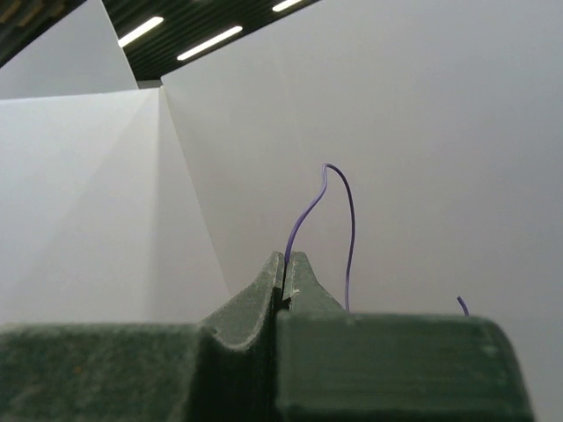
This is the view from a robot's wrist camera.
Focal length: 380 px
Prompt: How far off is pixel 244,319 from whoever took this picture? Use meters. A rough figure will do.
Response: 0.08 metres.

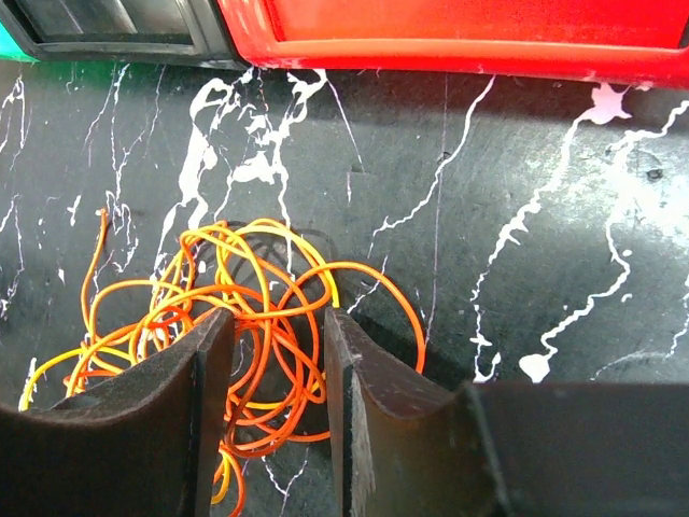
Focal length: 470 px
Prompt: How far off is pixel 249,206 from whoever took this picture? Use meters. A rough figure will do.
Response: 0.17 metres.

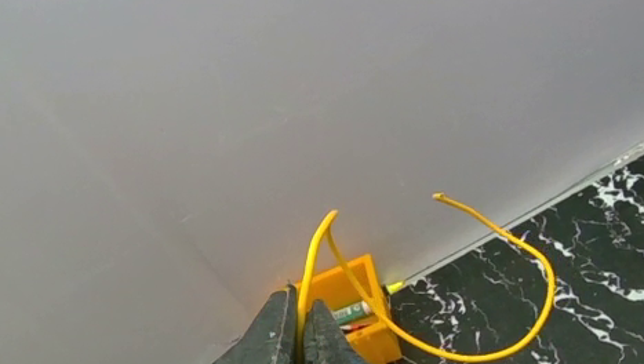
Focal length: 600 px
Prompt: How far off is pixel 25,288 from whoever took this picture? Use meters. A rough figure will do.
Response: 0.67 metres.

